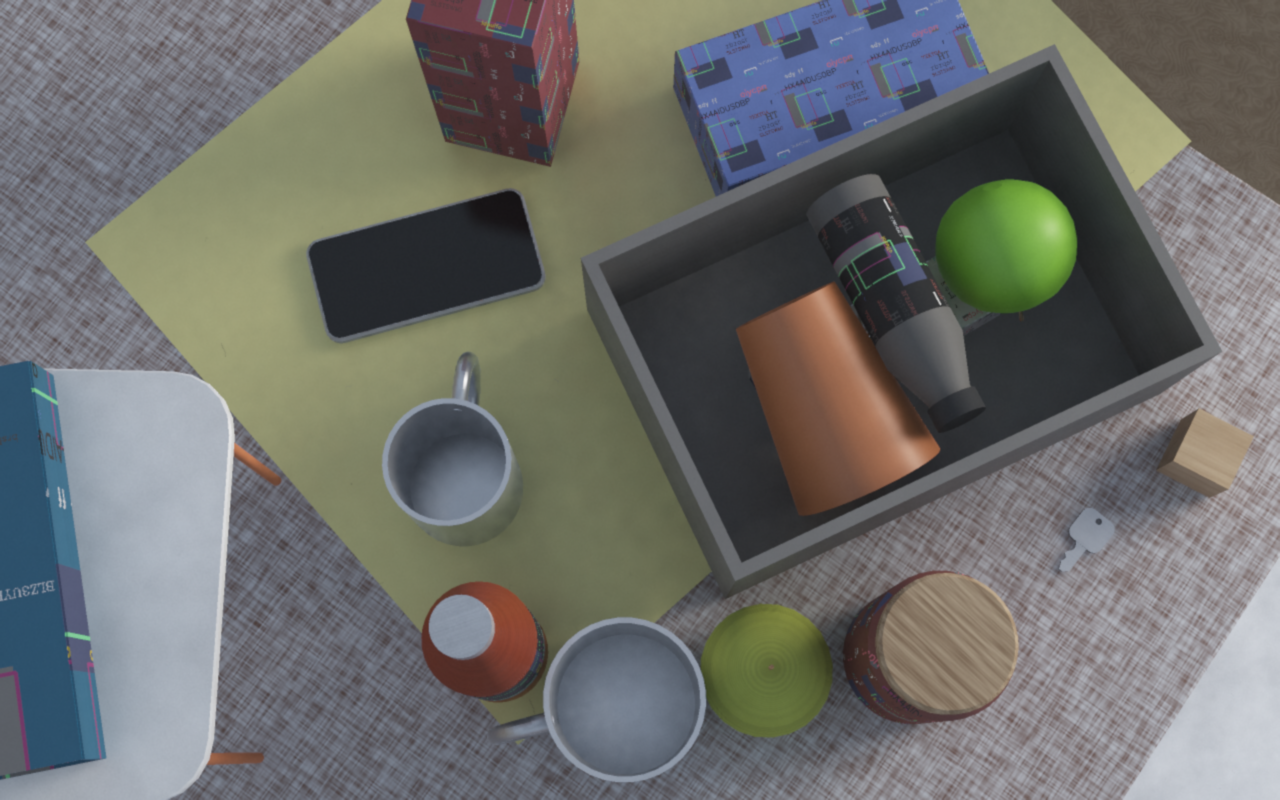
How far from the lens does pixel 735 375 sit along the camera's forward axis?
110.0 cm

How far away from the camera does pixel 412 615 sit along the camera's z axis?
1.075 metres

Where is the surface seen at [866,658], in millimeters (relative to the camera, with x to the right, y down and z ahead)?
(122, 140, 958)

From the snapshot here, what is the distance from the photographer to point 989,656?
92.6 centimetres

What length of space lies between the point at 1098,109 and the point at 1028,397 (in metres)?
0.196

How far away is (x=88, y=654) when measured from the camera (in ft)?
2.765

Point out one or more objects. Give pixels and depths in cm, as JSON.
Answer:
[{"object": "bottle", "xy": [897, 297], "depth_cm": 98.7}, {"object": "mug", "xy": [618, 701], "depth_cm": 106.1}]

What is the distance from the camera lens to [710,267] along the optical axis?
43.84 inches

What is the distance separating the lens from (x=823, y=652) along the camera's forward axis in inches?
40.02

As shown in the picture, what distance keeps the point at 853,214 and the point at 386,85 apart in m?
0.331

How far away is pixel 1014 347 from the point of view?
1.103 meters

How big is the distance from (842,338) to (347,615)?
1.131 ft

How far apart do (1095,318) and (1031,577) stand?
168 mm

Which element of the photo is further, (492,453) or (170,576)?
(492,453)

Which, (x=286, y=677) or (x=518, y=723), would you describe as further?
(x=286, y=677)

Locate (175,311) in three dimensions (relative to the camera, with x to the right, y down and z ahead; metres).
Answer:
(-0.291, -0.056, 1.111)

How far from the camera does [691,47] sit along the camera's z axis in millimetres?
1079

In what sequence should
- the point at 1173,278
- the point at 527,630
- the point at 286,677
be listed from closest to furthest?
the point at 527,630 → the point at 1173,278 → the point at 286,677
